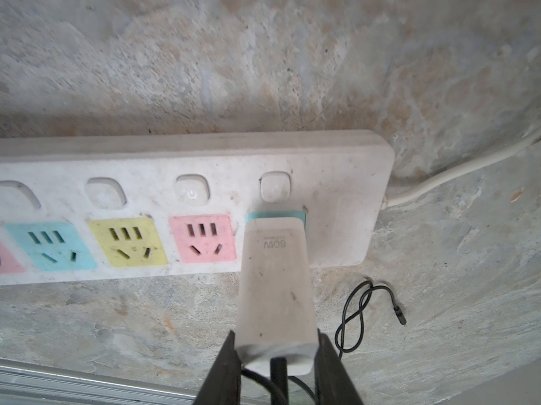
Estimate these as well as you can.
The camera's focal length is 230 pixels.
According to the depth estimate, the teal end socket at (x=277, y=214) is 12.4 centimeters from the camera.
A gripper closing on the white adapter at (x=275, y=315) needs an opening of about 3.0 centimeters.
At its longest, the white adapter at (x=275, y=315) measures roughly 5.7 centimeters.
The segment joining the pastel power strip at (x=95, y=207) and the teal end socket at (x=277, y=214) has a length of 9.2 centimeters.
